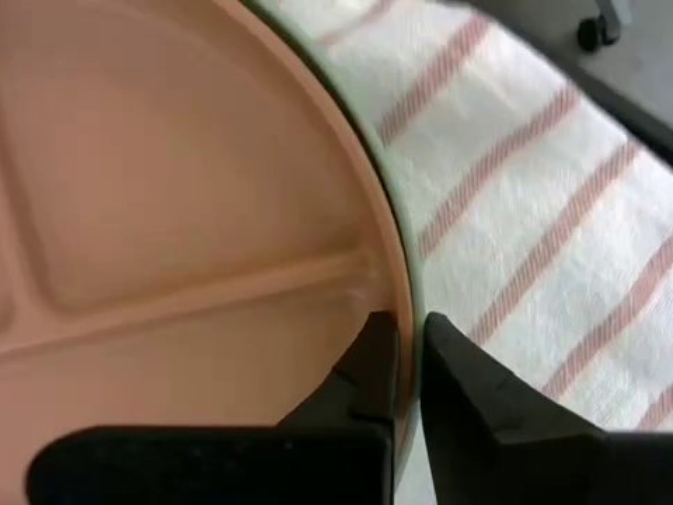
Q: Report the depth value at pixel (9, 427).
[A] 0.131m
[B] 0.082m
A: [A]
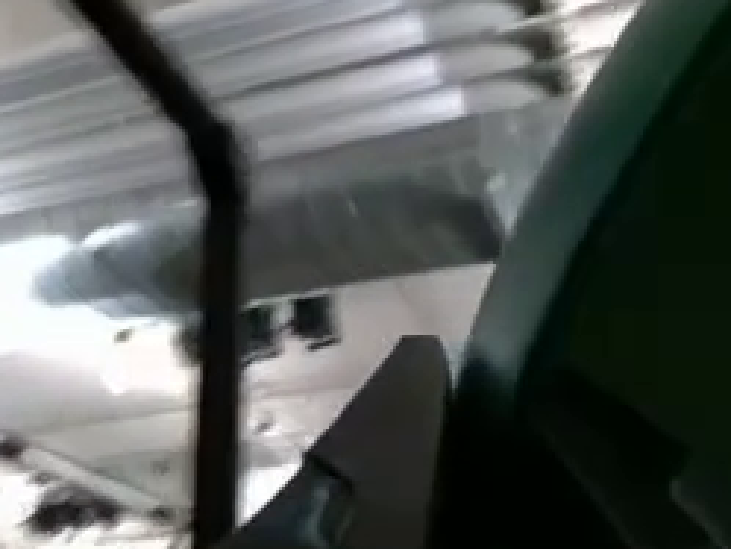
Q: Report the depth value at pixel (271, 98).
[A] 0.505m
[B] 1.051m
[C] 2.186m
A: [C]
